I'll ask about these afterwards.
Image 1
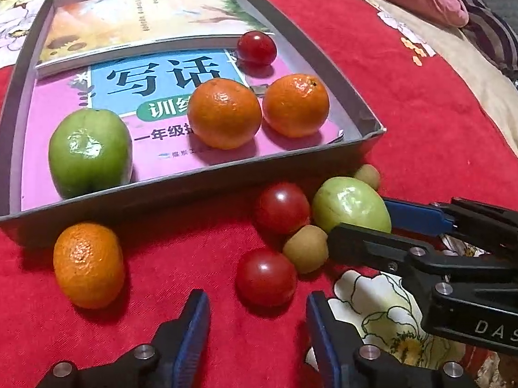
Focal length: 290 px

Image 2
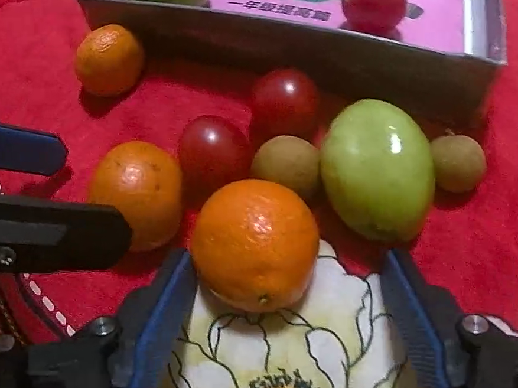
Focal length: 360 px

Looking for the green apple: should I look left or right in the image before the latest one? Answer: left
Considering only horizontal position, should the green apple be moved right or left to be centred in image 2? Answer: left
